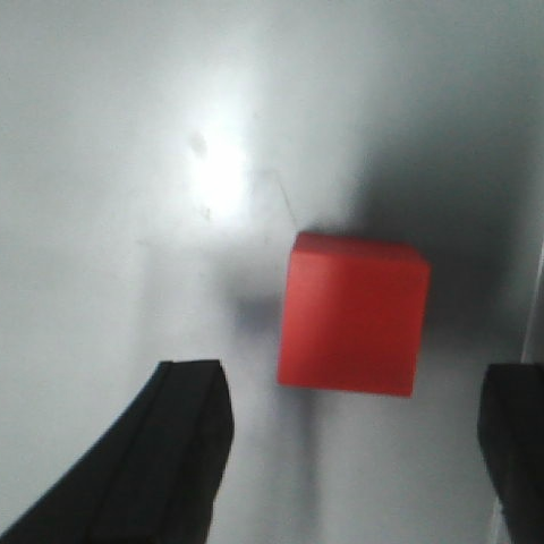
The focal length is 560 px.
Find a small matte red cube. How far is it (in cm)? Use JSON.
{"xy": [357, 291], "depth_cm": 13.1}
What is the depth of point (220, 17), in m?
0.156
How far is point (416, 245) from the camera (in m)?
0.167
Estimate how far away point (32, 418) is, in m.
0.176
